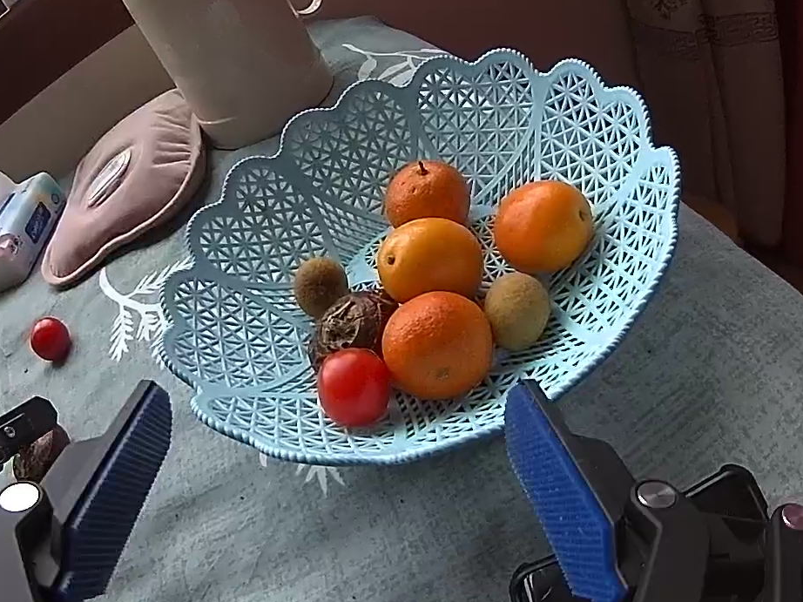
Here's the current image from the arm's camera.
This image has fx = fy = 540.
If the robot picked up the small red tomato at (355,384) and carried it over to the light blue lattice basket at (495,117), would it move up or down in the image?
Up.
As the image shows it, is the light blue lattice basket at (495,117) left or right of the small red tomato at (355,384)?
Right.
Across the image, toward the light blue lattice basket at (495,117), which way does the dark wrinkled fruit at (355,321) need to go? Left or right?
Right.
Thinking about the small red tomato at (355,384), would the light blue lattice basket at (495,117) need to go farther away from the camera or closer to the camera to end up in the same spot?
Closer.
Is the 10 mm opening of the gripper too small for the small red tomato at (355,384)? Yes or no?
Yes.
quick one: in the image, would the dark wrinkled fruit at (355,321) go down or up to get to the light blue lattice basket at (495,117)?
Up.
